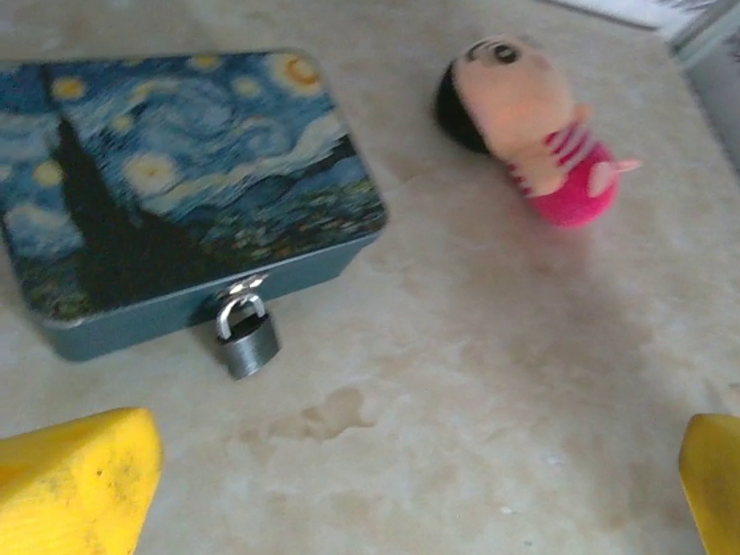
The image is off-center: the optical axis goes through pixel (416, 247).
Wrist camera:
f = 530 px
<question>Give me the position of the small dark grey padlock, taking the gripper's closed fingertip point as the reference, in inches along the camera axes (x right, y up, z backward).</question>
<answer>(-3.6, -0.6, -7.4)</answer>
